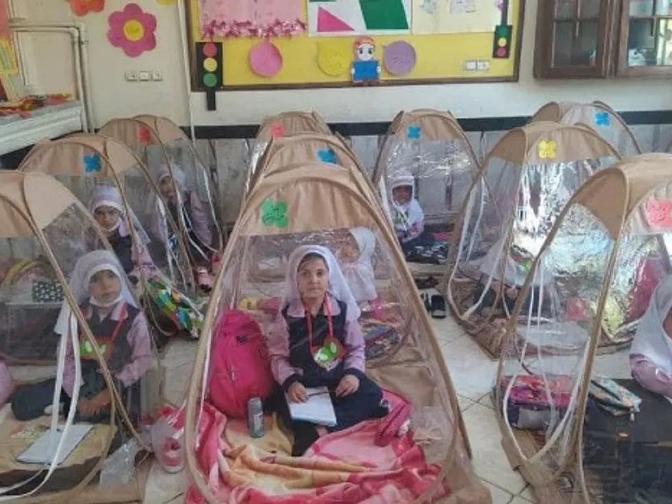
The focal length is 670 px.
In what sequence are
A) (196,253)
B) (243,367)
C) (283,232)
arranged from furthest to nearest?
(196,253) → (243,367) → (283,232)

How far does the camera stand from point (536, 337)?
84.0 inches

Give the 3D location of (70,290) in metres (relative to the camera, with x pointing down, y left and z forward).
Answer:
(0.11, 0.79, 2.00)

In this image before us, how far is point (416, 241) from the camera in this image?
3.68m

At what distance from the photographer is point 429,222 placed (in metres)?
3.77

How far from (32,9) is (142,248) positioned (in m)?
1.94

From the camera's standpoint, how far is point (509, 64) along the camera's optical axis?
13.1 ft

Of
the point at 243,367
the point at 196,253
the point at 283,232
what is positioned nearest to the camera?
the point at 283,232

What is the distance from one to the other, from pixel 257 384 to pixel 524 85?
2.79 meters

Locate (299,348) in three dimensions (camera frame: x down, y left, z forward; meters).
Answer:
(0.30, 0.11, 2.13)

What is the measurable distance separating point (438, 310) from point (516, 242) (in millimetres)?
476

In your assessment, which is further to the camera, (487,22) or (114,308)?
(487,22)

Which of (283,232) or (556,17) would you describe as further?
(556,17)

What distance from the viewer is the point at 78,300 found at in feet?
6.77

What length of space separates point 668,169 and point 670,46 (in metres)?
2.55

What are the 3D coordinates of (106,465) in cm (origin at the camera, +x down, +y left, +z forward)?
(61, 65, 192)

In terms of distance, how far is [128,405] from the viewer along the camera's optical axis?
207 cm

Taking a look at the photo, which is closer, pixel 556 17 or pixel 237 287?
pixel 237 287

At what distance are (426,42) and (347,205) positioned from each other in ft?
8.02

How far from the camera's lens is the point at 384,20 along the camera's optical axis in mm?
3895

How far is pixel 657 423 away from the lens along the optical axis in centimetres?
161

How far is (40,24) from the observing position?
12.7ft

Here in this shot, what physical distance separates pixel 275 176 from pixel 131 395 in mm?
837
